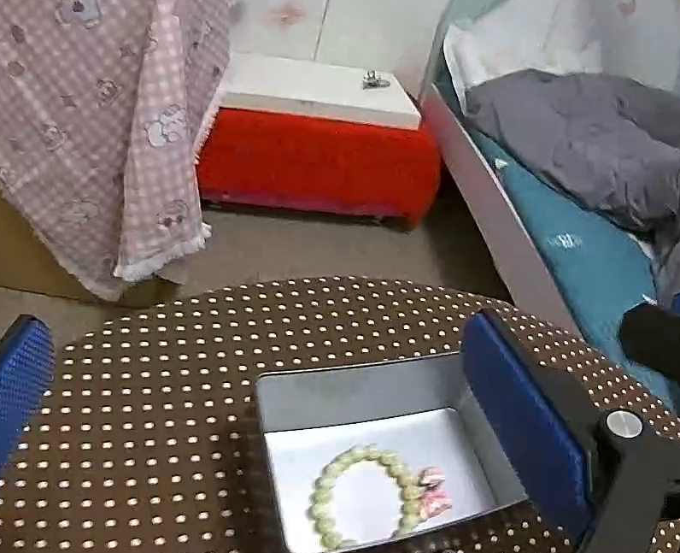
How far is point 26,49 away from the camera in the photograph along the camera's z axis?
27.75 inches

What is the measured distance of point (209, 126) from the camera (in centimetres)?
125.9

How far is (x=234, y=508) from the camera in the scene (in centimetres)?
25.3

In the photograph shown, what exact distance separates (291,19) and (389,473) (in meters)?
1.444

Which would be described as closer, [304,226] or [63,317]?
[63,317]

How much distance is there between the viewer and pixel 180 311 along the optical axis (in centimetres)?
33.8

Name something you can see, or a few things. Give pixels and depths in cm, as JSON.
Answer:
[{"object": "grey quilt", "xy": [622, 156], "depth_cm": 112.3}, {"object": "round brown dotted table", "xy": [126, 498], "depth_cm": 23.9}, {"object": "pink charm", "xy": [434, 497], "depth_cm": 27.9}, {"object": "pink checked cloth", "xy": [75, 71], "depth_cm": 74.3}, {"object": "red bench", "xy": [323, 156], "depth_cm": 138.4}, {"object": "open grey tin", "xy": [280, 396], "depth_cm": 25.7}]

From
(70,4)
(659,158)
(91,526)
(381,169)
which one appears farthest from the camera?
(381,169)

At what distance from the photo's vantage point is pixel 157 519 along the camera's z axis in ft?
0.783

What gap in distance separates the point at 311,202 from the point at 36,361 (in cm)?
140.6

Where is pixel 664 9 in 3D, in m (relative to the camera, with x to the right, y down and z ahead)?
(1.272, -0.894, 1.525)

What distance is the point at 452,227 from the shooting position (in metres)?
1.702

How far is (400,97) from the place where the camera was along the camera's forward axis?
145.9 centimetres

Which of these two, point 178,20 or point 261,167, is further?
point 261,167

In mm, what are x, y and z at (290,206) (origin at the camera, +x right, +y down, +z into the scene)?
(-140, -200, 1493)

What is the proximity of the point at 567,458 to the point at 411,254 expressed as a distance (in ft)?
4.914

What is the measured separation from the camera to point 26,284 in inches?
42.50

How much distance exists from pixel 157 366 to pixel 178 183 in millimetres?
611
